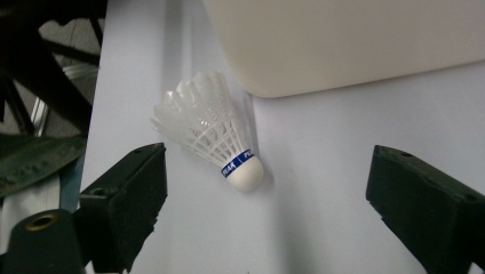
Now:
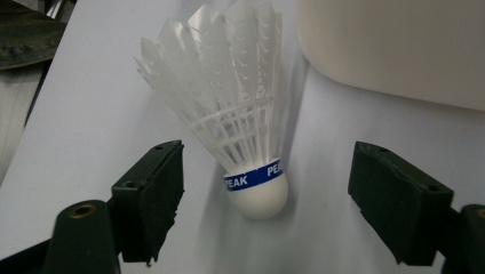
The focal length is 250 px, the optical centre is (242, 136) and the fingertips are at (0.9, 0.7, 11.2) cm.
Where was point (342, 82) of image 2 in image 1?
[277, 96]
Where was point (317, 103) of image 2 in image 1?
[264, 115]
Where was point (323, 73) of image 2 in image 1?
[262, 96]
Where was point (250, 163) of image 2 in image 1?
[233, 155]
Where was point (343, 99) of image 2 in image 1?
[279, 106]
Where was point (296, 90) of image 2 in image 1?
[249, 112]
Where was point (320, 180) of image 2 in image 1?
[283, 156]
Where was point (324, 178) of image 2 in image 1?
[284, 154]
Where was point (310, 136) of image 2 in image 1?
[267, 134]
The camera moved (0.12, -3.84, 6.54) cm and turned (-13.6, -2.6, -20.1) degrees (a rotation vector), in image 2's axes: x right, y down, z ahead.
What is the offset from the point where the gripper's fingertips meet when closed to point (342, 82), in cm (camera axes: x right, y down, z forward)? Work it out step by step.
In image 1: (277, 96)
Lens distortion: small
With the camera's turn undone = (277, 96) rotated by (13.6, 2.6, 20.1) degrees = (314, 50)
Shift in y = 50 - 82 = -32 px
Pixels from centre = 50 - 136 = -86 px
Depth = (focal length · move down - pixels from centre · move ahead) / shift = (250 · (-3.84) - (-86) · 6.54) / (-32) = (-960 - (-562.44)) / (-32) = -397.56 / (-32) = 12.4 cm
Right of the camera = (x - centre x) · depth / focal length = (342 - 242) · 12.4 / 250 = 5.0 cm
Down from the camera = (y - centre y) · depth / focal length = (82 - 136) · 12.4 / 250 = -2.7 cm
From the fingertips = (right, down, depth) - fingertips = (5.0, -2.7, 12.4) - (0.9, 0.7, 11.2) = (4.1, -3.4, 1.2) cm
Between the fingers? no
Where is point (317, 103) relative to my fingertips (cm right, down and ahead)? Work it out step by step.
In image 1: (264, 115)
Lens distortion: small
With the camera's turn undone = (264, 115) rotated by (13.6, 2.6, 20.1) degrees = (293, 65)
Shift in y = 65 - 103 = -38 px
Pixels from centre = 65 - 136 = -71 px
Depth = (focal length · move down - pixels from centre · move ahead) / shift = (250 · (-3.84) - (-71) · 6.54) / (-38) = (-960 - (-464.34)) / (-38) = -495.66 / (-38) = 13.0 cm
Right of the camera = (x - centre x) · depth / focal length = (317 - 242) · 13.0 / 250 = 3.9 cm
Down from the camera = (y - centre y) · depth / focal length = (103 - 136) · 13.0 / 250 = -1.7 cm
From the fingertips = (right, down, depth) - fingertips = (3.9, -1.7, 13.0) - (0.9, 0.7, 11.2) = (3.0, -2.4, 1.8) cm
Between the fingers? no
